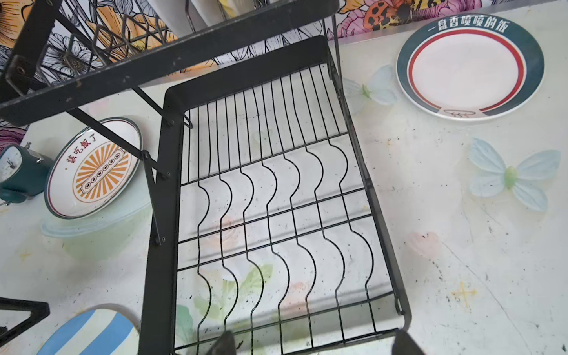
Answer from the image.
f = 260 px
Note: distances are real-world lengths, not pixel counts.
A straight line from the spot at (104, 128) to the spot at (385, 80) would be 39.7 cm long.
Comparing the spot at (385, 80) with the spot at (104, 128), the object at greater depth is the spot at (385, 80).
distance from the spot at (167, 246) to the spot at (292, 325) is roughly 19.5 cm
Looking through the camera, the spot at (292, 325) is about 31.1 cm away.
